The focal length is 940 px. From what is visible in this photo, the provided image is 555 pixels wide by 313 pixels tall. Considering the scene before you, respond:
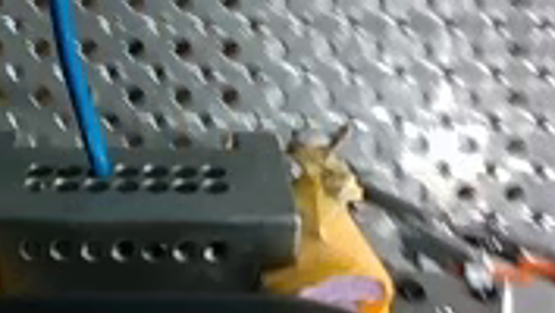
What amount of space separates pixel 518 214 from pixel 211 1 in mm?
166

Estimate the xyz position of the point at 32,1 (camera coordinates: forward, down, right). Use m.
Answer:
(0.407, -0.069, -0.107)

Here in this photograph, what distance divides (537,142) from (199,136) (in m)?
0.149

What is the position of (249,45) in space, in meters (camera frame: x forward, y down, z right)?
(0.420, -0.049, -0.012)

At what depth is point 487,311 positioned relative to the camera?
438 millimetres

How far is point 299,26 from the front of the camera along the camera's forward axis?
422 millimetres

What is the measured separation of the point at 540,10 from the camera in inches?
17.12

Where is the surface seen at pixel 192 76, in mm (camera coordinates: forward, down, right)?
(418, -36, -37)

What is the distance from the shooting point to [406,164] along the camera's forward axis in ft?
1.419

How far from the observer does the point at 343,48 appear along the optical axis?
425 millimetres

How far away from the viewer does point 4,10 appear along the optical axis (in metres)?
0.403

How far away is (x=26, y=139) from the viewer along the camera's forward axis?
409 millimetres

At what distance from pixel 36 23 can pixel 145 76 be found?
0.177ft

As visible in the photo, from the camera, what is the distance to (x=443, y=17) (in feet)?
1.409

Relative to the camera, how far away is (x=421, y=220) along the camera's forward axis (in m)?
0.434
